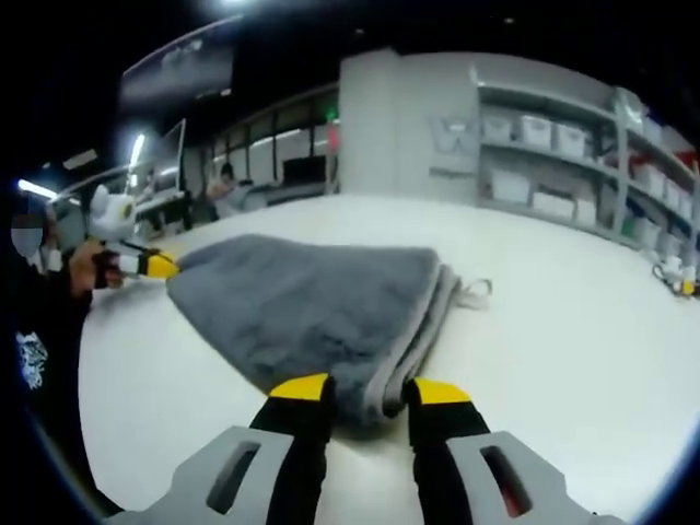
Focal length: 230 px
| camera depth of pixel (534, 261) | 31.7 centimetres |
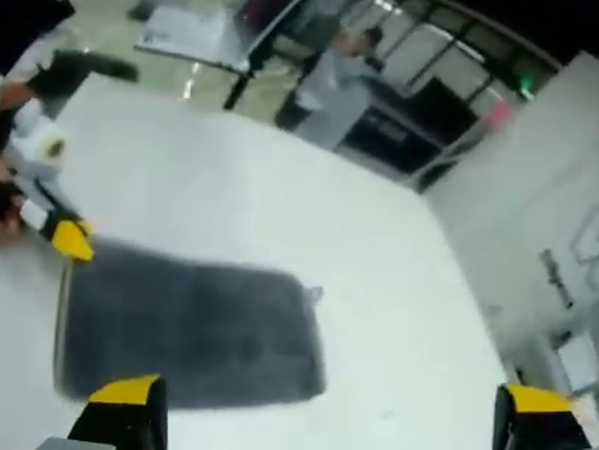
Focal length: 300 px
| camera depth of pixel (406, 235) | 96.9 centimetres |
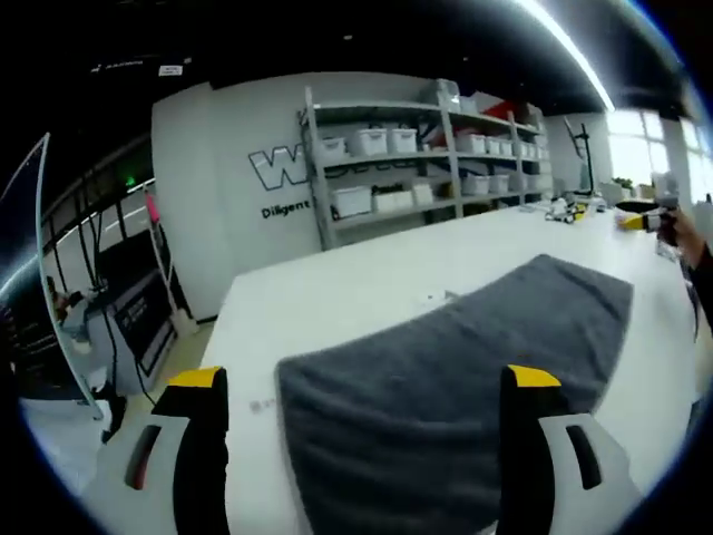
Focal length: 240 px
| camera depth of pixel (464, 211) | 304.4 centimetres |
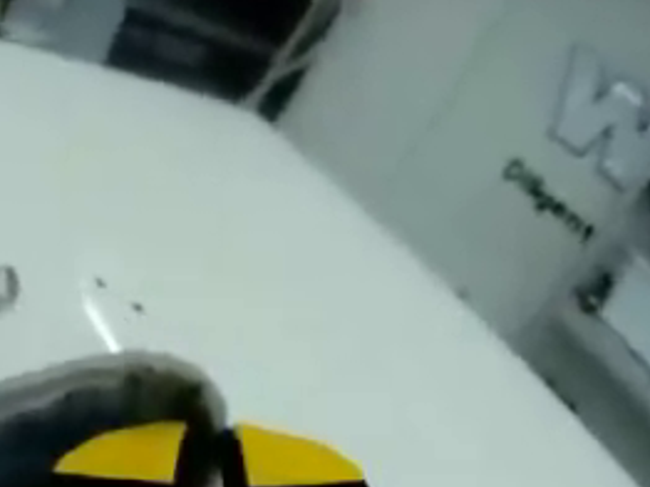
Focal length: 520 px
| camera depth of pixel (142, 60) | 215.1 centimetres |
